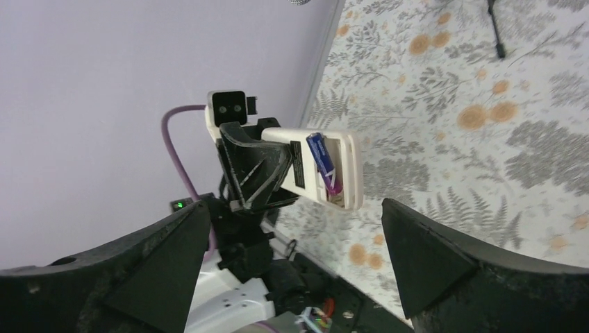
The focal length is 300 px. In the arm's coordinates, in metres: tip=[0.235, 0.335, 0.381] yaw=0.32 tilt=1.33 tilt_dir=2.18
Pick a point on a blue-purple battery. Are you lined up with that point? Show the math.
Blue-purple battery: pixel (315, 141)
Going straight down, the gripper lands at: (517, 243)
Offset right in the image ~ -0.014 m
Offset up in the image ~ 0.048 m
Image right, in the arm's axes = (cos(yaw), sin(yaw)) = (cos(0.32), sin(0.32)) = (0.949, 0.315)
Image up, in the arm's axes = (-sin(yaw), cos(yaw)) = (-0.315, 0.949)
Move = offset right * image right + offset up * image up = -0.014 * (0.949, 0.315) + 0.048 * (-0.315, 0.949) = (-0.028, 0.041) m
Goal = tip + move = (0.235, 0.335) + (-0.028, 0.041) = (0.207, 0.376) m
Distance to move = sqrt((-0.028)**2 + 0.041**2) = 0.050 m
Lined up (within 0.02 m)? 0.050 >= 0.02, so no
